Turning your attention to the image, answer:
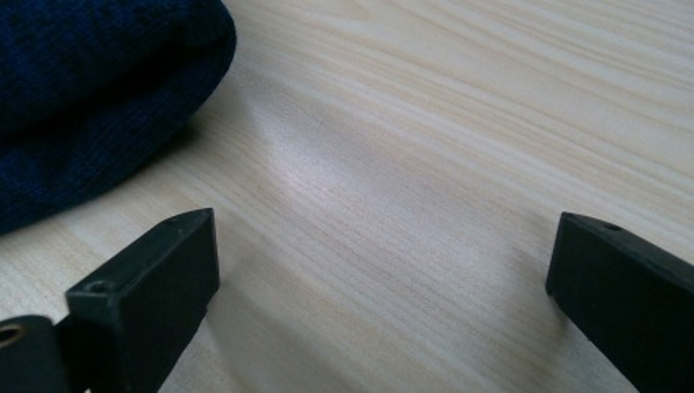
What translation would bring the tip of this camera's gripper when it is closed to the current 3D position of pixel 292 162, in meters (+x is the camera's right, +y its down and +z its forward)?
(-0.027, -0.018, 0.006)

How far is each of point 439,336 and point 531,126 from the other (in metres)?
0.080

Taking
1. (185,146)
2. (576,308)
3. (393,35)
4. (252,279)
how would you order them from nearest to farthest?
1. (576,308)
2. (252,279)
3. (185,146)
4. (393,35)

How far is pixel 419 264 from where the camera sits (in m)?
0.104

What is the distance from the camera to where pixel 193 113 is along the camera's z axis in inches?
5.08

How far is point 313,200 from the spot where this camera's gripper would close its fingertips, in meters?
0.020

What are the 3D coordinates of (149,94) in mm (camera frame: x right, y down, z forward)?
(-62, -32, 111)

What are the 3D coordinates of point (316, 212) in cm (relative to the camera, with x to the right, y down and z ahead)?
(-0.9, 0.5, 11.1)

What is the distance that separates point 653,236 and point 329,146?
0.104m

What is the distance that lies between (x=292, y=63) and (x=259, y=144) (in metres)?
0.040

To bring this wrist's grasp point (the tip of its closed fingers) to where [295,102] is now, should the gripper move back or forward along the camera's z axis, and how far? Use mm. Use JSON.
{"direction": "forward", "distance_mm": 18}

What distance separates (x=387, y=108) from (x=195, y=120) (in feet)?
0.227

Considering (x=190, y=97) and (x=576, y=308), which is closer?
(x=576, y=308)

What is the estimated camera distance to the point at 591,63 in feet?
0.457

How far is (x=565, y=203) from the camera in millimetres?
112

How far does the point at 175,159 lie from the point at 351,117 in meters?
0.062

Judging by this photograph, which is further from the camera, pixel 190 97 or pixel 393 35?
pixel 393 35

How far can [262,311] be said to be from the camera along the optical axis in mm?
98

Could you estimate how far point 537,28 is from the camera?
0.148m

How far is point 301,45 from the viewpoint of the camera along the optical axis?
0.144 meters

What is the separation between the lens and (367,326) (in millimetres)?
96

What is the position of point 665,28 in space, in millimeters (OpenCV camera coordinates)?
(133, -70, 147)

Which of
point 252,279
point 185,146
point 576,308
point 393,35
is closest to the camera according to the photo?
point 576,308

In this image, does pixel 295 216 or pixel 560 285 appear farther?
pixel 295 216

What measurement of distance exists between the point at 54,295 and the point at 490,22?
0.182 m

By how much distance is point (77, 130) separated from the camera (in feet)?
0.371

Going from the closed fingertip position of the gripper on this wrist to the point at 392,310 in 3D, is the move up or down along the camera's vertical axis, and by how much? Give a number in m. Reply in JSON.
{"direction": "down", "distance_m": 0.025}
